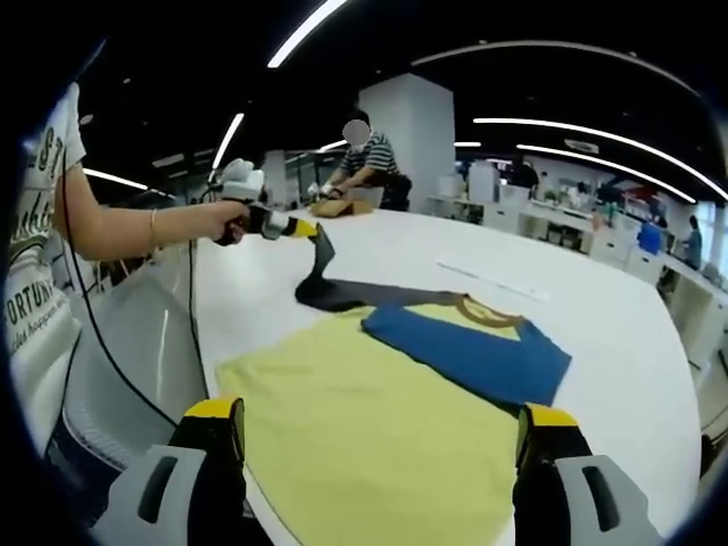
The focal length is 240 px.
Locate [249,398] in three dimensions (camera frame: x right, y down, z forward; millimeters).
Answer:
(-154, 128, 245)

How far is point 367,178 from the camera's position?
1567 mm

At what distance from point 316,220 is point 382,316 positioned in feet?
3.505

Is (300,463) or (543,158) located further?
(543,158)

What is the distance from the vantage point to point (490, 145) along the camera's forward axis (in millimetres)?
4090

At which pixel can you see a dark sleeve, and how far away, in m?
(324, 286), 0.509 m

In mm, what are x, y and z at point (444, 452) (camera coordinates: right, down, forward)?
(63, 147, 183)

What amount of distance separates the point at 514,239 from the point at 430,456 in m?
0.921

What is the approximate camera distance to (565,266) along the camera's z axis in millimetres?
598

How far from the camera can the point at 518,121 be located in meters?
3.307

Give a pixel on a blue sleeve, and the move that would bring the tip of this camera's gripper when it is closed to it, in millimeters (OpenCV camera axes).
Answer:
(471,353), offset (115, 25, 171)

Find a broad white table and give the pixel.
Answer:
(637, 331)

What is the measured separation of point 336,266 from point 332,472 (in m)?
0.511

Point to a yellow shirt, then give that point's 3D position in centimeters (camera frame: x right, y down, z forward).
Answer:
(375,422), at (-0.1, 13.1, 22.1)

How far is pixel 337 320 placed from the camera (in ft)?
1.272

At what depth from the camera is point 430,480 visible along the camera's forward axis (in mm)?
159

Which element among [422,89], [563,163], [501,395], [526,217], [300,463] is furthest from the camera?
[563,163]

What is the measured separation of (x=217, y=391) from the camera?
24.8 cm

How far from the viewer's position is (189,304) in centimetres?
45.9

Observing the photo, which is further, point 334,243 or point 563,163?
point 563,163

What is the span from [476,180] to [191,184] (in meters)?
5.347
